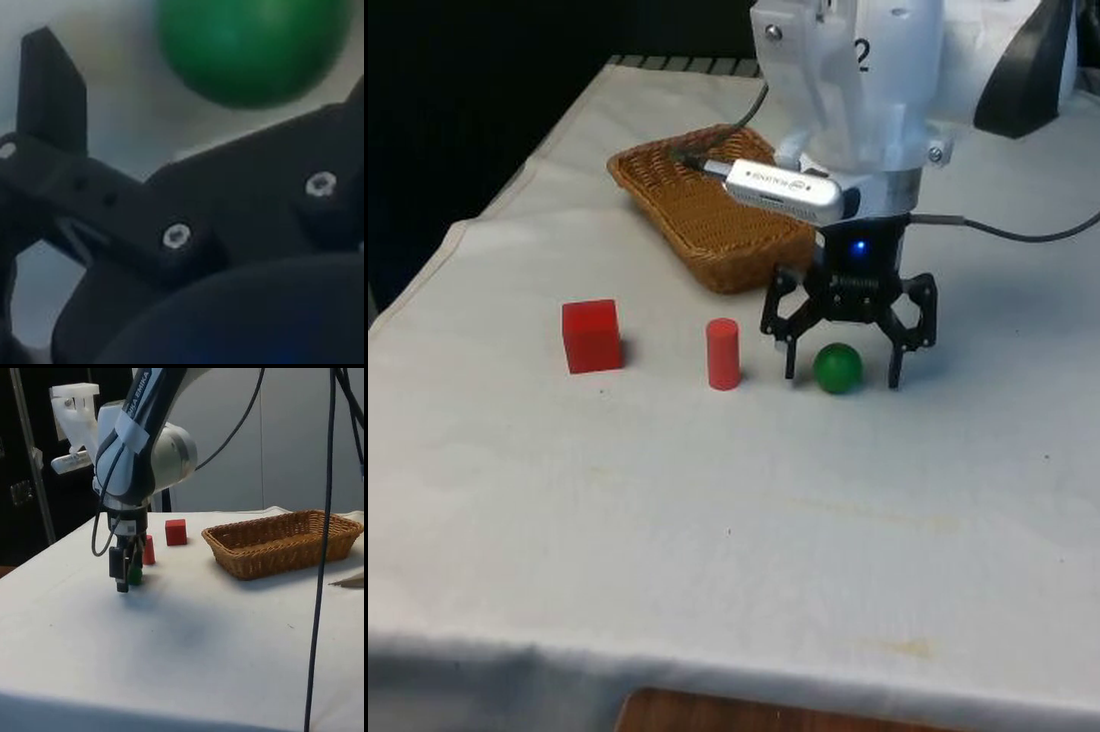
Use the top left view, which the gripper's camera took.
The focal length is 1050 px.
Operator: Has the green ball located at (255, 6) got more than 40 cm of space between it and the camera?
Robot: no
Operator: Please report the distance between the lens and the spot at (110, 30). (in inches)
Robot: approximately 10.2 in
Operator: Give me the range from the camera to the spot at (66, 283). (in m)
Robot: approximately 0.306 m
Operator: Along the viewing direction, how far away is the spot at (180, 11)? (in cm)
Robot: approximately 22.3 cm
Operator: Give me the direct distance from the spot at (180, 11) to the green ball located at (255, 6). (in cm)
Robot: approximately 1.8 cm
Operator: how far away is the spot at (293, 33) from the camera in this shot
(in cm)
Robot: approximately 21.6 cm
